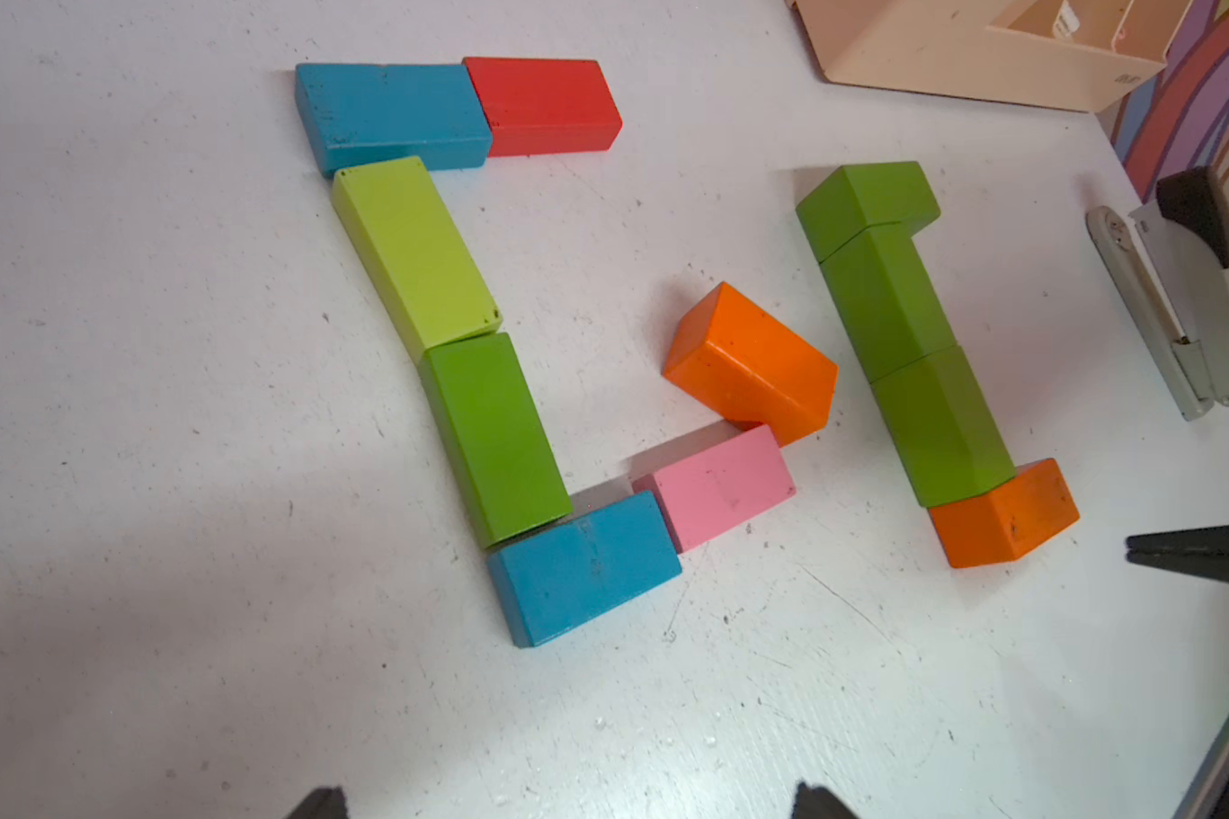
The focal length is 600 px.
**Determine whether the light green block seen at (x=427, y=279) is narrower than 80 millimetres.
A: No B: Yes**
B

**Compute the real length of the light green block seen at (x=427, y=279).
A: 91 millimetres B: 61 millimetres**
B

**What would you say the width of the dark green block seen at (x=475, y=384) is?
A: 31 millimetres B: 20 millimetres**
A

